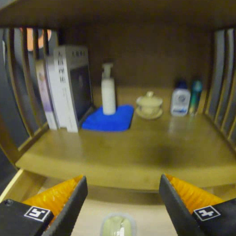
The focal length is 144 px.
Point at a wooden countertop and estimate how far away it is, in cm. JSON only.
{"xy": [130, 154], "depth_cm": 30.9}
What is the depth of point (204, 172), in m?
0.24
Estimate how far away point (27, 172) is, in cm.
27.4
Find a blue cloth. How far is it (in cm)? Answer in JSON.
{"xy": [109, 118], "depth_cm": 43.1}
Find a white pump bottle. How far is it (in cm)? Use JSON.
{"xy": [108, 89], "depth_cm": 44.4}
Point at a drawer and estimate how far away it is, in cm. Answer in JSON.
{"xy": [23, 183], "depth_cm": 25.2}
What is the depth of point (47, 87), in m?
0.33
